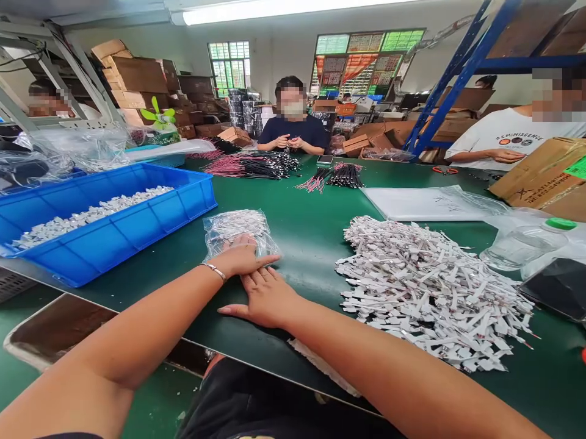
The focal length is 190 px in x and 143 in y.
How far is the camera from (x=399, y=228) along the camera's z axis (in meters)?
0.436

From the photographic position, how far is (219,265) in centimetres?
30.8

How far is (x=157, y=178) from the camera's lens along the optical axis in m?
0.589

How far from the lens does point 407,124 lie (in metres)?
4.013

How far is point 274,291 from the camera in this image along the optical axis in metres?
0.312

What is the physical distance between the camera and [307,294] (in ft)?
2.341

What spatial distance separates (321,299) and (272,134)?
3.990ft

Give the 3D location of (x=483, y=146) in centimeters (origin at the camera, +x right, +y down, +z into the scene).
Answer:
(97.8, -50.3, 108.6)

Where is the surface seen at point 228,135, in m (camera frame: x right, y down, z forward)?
(-0.886, -1.512, 2.465)

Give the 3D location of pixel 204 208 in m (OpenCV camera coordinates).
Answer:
(-0.266, -0.045, 0.542)

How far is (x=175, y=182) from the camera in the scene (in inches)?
22.88

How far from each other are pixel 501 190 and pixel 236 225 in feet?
3.149

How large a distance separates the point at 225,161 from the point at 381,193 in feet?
2.247

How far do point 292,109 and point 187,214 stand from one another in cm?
96.2

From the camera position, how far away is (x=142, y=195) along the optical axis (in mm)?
518

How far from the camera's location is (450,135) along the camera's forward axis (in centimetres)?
184.8

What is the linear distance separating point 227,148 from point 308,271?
104.3 cm

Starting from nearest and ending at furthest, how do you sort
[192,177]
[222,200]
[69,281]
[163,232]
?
[69,281] → [163,232] → [192,177] → [222,200]

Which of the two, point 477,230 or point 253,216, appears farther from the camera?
point 477,230

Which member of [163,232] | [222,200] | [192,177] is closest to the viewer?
[163,232]

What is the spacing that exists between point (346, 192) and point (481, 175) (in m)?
0.774

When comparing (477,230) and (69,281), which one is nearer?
(69,281)

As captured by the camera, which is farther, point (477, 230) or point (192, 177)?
point (477, 230)
